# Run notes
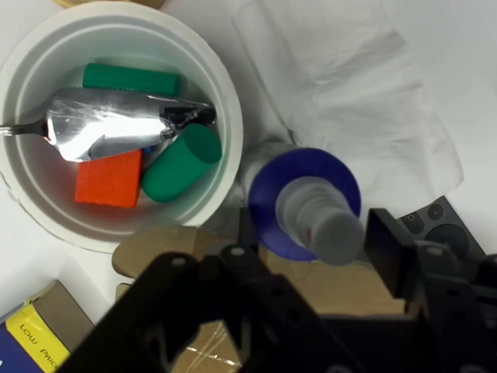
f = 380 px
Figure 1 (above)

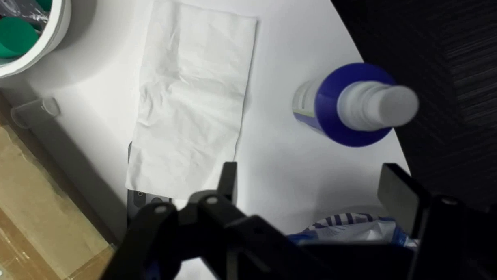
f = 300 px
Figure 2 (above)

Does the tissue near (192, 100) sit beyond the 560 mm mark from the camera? No.
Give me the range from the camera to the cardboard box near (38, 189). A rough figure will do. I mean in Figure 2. Around 263 mm.
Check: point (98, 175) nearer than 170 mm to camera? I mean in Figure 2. No.
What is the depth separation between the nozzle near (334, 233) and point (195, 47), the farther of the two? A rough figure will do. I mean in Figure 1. Around 113 mm.
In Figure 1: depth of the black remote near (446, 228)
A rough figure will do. Around 313 mm.
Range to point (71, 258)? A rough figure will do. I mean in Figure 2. Around 265 mm.
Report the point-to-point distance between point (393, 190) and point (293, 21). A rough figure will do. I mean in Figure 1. Around 152 mm.
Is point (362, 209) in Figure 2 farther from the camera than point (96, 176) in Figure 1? Yes.
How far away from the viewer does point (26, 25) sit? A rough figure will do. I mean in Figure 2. Around 261 mm.
